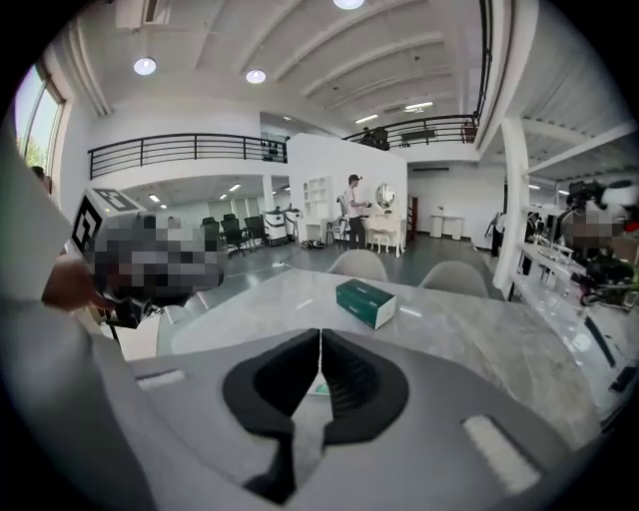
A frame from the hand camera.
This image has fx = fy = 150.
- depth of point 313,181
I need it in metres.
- Roughly 4.372 metres
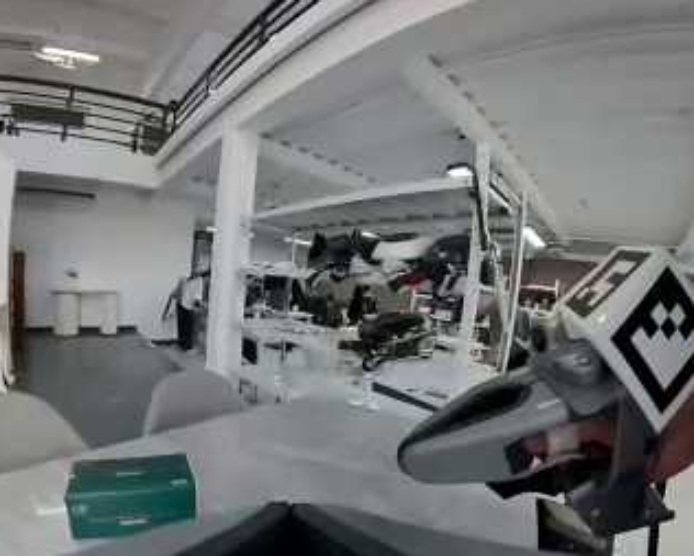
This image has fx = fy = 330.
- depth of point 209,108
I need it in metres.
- Roughly 2.943 metres
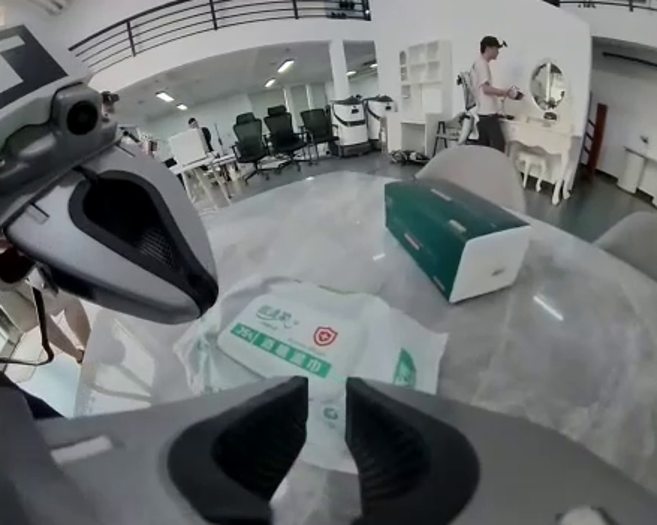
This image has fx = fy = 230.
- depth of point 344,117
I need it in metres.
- Roughly 3.874 metres
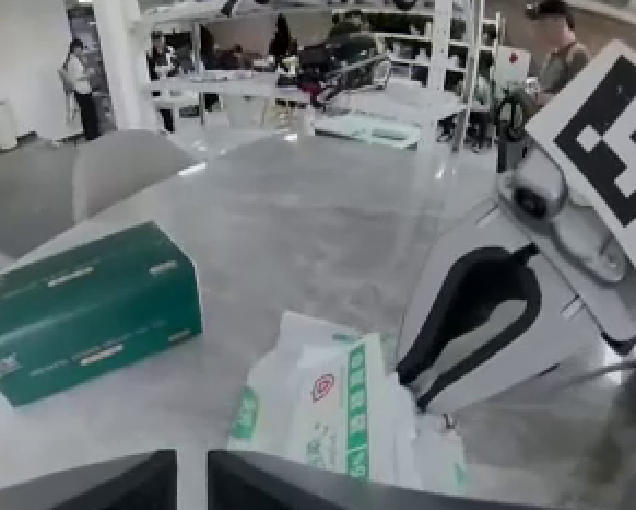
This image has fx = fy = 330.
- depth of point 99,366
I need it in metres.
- Roughly 0.200 metres
